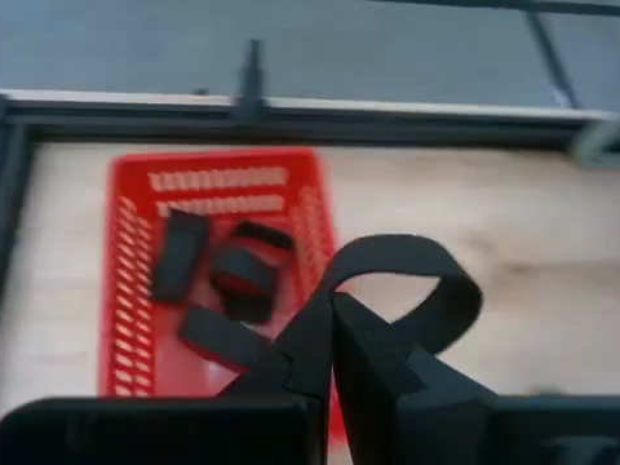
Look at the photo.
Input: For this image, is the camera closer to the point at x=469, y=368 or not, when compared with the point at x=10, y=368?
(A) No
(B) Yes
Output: (A)
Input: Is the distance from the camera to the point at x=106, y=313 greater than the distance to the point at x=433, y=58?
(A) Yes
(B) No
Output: (B)
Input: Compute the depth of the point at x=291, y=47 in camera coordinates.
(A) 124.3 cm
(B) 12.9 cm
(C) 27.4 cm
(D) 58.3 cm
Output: (A)
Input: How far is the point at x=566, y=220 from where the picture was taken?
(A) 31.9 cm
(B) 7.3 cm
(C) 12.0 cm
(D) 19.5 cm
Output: (A)
